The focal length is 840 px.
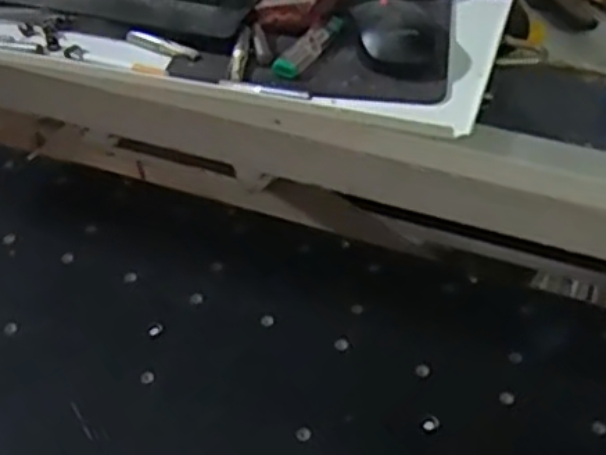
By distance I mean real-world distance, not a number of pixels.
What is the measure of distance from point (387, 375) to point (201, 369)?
0.525 ft

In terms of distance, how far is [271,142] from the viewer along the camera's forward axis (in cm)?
122.1

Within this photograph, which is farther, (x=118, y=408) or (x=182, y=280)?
(x=182, y=280)

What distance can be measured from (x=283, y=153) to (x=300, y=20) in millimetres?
536

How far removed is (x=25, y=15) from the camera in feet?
2.498

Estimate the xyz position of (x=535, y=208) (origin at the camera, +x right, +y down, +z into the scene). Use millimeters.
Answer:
(308, -27, 1166)

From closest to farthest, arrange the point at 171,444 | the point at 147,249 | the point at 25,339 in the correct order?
the point at 171,444
the point at 25,339
the point at 147,249

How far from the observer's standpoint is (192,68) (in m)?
0.685

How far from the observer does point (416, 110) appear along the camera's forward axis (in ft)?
2.032

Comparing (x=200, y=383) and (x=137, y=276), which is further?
(x=137, y=276)

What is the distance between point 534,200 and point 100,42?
0.660 m

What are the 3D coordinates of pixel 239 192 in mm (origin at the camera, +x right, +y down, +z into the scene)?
(-104, -57, 1343)

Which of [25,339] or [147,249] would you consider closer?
[25,339]

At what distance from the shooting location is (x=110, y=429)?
697 millimetres

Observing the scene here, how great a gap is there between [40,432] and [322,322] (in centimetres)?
26.2

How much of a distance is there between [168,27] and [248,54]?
0.084m

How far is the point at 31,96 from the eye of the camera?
4.291 feet

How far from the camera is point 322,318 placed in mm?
781

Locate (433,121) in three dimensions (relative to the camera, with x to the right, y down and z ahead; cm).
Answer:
(9.1, -7.6, 60.8)

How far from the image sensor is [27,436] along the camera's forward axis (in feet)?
2.260

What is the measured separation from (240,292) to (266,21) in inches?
10.20

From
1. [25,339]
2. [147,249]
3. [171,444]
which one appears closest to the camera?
[171,444]

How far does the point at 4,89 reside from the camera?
1.302m
